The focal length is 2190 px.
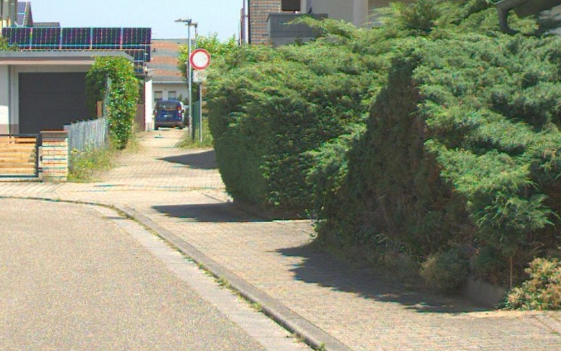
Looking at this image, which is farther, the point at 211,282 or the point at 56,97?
the point at 56,97

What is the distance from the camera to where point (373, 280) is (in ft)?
60.1

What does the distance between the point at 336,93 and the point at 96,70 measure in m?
38.4

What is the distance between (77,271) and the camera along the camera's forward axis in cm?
1936

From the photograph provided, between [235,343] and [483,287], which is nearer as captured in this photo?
[235,343]

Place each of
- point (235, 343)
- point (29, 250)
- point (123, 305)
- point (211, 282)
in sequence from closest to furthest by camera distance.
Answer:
point (235, 343) → point (123, 305) → point (211, 282) → point (29, 250)

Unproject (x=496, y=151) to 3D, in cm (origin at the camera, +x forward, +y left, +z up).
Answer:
(1657, -163, 18)

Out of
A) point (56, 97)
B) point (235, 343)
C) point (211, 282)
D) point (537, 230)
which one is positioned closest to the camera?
point (235, 343)

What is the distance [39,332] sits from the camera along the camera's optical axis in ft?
47.3

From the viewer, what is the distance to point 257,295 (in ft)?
57.1

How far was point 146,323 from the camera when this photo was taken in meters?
14.9

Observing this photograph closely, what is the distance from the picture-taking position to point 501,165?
1613 centimetres

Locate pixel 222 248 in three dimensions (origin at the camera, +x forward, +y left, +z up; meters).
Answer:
(21.99, 0.57, -0.73)

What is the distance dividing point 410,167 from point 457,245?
4.89 ft

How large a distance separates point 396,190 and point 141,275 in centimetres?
235

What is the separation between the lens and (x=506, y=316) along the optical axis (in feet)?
49.4

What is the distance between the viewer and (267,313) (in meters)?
16.1

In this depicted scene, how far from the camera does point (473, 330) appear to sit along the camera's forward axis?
47.4 feet

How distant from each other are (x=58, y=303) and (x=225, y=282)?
259 cm

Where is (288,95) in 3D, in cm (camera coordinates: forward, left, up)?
(2624, -9, 94)

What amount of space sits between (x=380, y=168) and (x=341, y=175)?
176 cm

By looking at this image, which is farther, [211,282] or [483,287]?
[211,282]

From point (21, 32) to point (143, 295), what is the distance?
60.4 m
